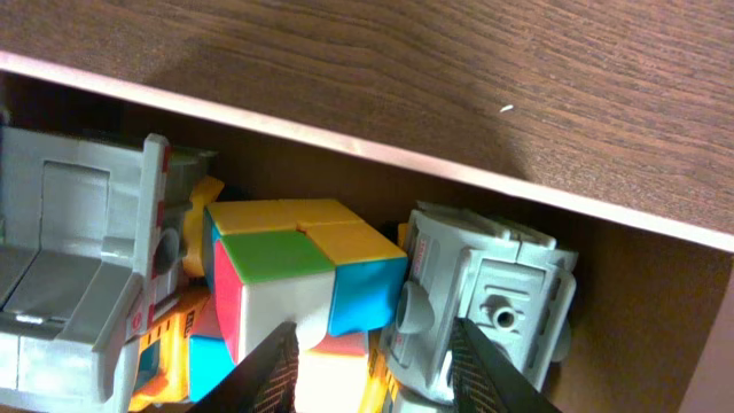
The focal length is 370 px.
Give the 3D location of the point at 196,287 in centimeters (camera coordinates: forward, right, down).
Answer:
(14.5, -6.5, 3.2)

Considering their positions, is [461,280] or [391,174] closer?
[461,280]

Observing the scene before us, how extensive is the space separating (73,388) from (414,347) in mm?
95

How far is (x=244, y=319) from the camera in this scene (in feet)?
0.357

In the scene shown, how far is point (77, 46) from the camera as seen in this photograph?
0.155 m

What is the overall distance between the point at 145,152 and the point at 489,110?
13.0 cm

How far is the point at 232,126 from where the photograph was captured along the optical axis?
161mm

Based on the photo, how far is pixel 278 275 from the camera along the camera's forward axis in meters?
0.112

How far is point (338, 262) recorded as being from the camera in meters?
0.121

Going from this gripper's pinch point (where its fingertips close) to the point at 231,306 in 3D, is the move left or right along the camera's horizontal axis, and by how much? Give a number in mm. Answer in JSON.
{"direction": "left", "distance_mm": 41}

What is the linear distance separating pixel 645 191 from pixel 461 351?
137 millimetres

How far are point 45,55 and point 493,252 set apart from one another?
0.194 meters

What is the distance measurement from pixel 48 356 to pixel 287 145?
0.107 metres

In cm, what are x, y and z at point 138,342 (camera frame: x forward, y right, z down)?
(11.4, -7.0, 4.3)

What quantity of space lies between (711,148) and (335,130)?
6.51 inches

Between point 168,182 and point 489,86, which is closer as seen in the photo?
point 168,182

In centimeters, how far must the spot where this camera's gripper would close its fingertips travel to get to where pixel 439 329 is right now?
2.8

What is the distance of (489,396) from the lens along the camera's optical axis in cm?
6.7

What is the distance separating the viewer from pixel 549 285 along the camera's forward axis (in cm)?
11.4

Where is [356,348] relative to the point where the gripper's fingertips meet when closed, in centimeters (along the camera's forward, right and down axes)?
(2.9, -0.2, 1.3)

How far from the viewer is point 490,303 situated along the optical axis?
11.1 centimetres

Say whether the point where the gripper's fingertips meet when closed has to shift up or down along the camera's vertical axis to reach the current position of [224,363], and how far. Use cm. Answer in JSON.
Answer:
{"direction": "down", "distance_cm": 1.9}

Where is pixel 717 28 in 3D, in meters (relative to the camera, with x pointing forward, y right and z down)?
(0.155, 0.148, -0.074)

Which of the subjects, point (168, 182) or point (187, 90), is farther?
point (187, 90)

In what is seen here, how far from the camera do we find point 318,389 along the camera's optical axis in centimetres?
12.4
